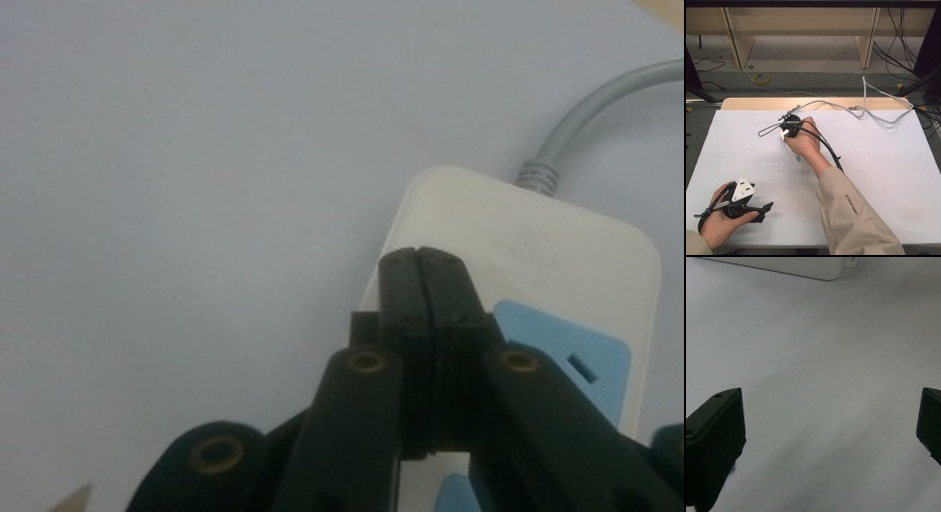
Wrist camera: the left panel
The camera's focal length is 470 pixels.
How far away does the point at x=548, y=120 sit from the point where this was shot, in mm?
168 millimeters.
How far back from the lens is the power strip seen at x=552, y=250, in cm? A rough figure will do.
12 centimeters.
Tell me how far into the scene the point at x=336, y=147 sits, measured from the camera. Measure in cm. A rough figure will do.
The depth is 17 centimeters.
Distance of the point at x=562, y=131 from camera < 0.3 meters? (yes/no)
yes
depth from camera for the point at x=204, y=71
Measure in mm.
Close to 180 millimeters.
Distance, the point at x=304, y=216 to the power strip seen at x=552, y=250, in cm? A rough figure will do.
8 centimeters or so.
